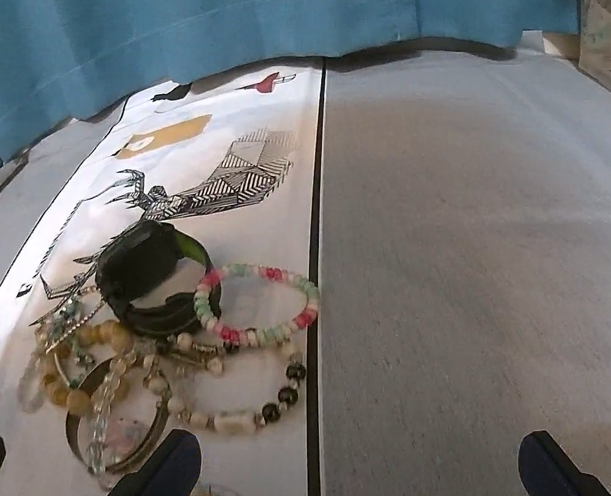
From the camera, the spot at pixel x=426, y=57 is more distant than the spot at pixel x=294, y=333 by 27.7cm.
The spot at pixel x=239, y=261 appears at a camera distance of 20.9cm.
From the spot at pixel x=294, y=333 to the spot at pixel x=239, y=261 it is 6.2cm.
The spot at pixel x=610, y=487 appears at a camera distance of 8.2cm.
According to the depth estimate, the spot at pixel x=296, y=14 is 39.2cm from the camera.
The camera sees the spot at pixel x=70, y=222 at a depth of 31.3cm.
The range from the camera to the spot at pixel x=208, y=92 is 48.8cm.
